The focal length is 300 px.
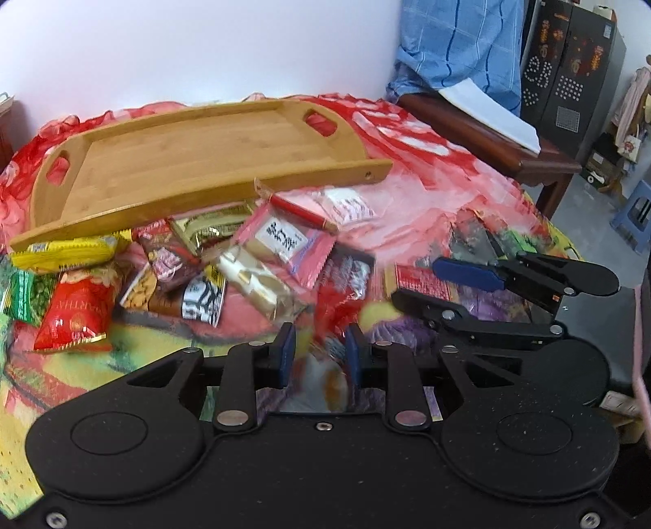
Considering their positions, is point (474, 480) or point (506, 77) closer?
point (474, 480)

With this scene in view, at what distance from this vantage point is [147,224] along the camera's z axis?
221mm

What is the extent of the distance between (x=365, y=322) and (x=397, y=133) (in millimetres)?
386

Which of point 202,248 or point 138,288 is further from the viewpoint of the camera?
point 202,248

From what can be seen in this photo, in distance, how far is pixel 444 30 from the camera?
59.3 centimetres

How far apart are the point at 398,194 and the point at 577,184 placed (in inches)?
133.61

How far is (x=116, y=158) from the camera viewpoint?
29.4cm

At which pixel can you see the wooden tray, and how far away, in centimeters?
(195, 162), 29.5 centimeters

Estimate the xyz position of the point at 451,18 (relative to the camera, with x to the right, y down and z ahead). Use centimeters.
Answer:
(34.2, -63.8, 57.2)

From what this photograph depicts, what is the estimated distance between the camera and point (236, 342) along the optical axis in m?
0.179

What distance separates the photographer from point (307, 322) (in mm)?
189

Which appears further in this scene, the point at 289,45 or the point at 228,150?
the point at 289,45

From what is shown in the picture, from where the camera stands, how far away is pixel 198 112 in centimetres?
39.8

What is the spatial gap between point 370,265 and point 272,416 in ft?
0.571

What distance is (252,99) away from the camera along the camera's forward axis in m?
0.501

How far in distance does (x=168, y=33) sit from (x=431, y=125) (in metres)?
0.625

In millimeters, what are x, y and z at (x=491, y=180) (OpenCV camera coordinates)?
(268, -123, 422)

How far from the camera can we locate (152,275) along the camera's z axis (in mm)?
185
